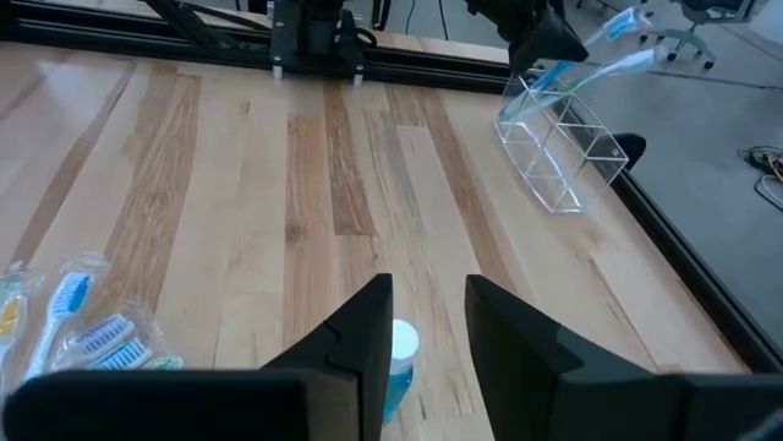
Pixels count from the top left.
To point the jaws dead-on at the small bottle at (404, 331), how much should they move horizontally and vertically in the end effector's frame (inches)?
left 0.2 inches, down 2.8 inches

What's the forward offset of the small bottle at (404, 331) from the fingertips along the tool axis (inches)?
3.1 inches

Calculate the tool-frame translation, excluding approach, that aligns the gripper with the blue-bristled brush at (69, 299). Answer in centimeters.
left 20.9 centimeters, down 7.3 centimeters

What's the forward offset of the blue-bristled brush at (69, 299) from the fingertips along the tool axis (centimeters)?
11.3 centimeters

